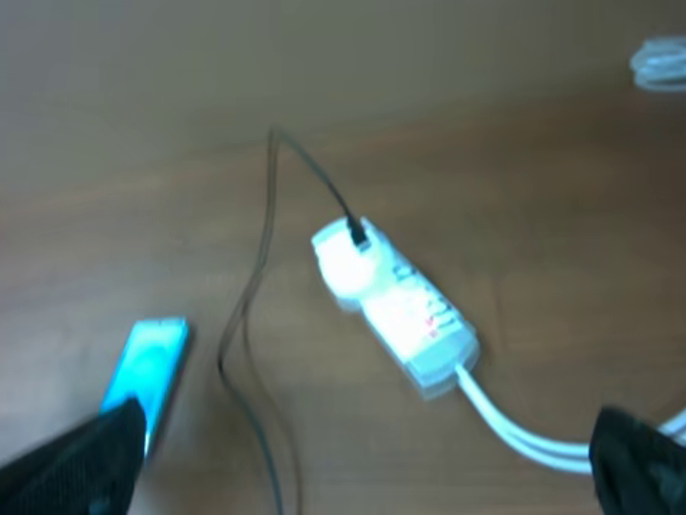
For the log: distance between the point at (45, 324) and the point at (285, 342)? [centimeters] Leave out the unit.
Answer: 31.5
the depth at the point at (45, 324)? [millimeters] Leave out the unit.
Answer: 566
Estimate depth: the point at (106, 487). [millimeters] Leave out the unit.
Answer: 84
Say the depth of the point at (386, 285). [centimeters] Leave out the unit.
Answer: 43.4
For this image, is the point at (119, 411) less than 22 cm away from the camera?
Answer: yes
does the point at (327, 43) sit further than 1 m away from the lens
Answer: no
